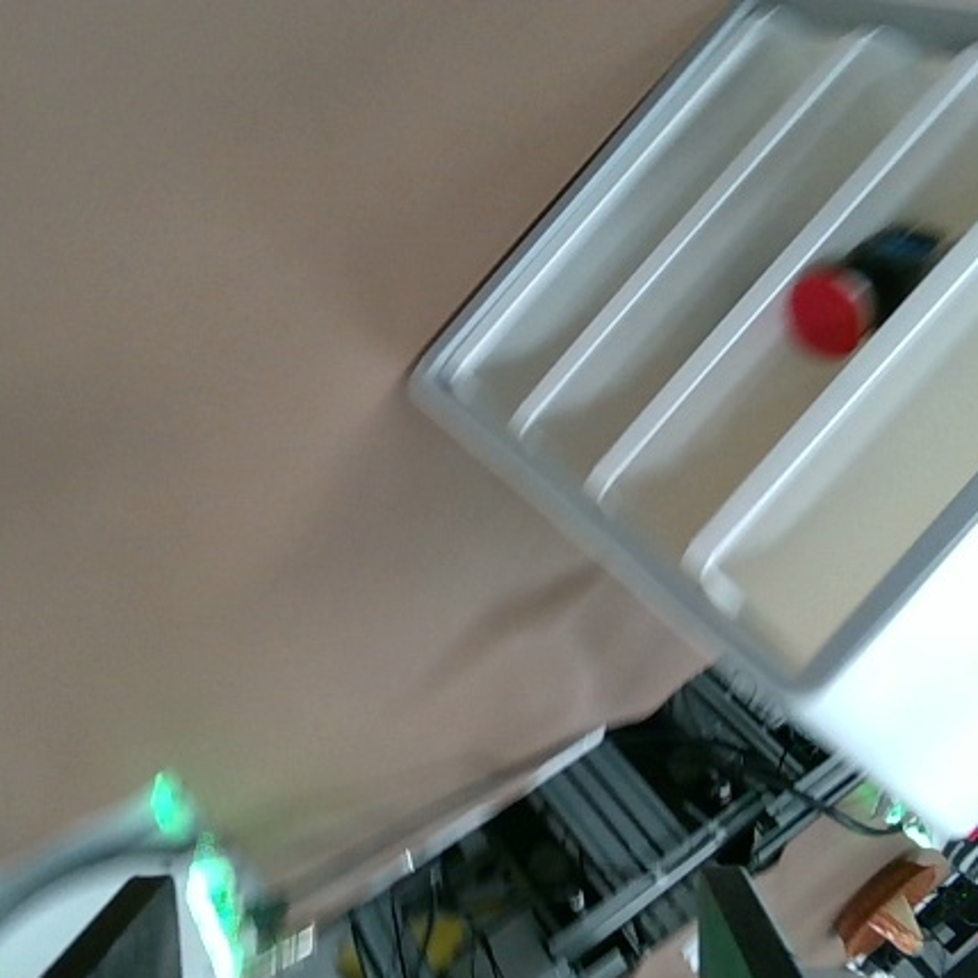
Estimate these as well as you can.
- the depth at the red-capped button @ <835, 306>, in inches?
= 14.8
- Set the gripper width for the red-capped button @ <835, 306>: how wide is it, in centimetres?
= 3.5
